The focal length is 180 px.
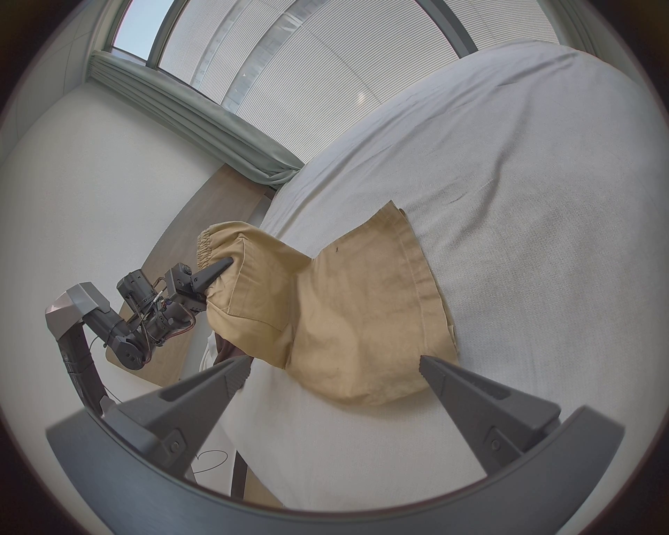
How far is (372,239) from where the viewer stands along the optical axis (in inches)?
10.52

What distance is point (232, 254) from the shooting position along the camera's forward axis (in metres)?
0.25

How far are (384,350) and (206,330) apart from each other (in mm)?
969

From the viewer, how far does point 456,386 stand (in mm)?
59

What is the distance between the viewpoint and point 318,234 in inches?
17.24

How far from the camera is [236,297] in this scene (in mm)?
224

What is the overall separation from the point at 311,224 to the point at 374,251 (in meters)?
0.30

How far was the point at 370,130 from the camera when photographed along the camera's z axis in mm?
599

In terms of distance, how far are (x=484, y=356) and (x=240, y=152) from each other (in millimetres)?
1491

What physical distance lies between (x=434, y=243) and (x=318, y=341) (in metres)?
0.20

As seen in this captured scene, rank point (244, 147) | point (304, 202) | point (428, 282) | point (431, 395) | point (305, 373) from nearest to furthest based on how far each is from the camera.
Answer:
1. point (431, 395)
2. point (428, 282)
3. point (305, 373)
4. point (304, 202)
5. point (244, 147)

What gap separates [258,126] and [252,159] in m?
0.25

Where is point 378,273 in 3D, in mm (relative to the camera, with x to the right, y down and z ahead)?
(59, 7, 240)

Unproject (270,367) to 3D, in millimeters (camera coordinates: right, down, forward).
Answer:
(-128, 199, 323)

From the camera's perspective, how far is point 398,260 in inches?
8.89

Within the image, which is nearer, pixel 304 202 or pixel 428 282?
pixel 428 282

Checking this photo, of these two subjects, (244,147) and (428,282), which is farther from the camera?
(244,147)

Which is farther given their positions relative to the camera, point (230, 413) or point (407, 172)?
point (230, 413)

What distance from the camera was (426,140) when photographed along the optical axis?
0.31 m

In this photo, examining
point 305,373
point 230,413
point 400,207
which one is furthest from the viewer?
point 230,413

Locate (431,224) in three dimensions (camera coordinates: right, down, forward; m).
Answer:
(0.128, -0.057, 0.217)

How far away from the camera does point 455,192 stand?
0.21 m

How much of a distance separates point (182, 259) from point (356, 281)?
1.00 m
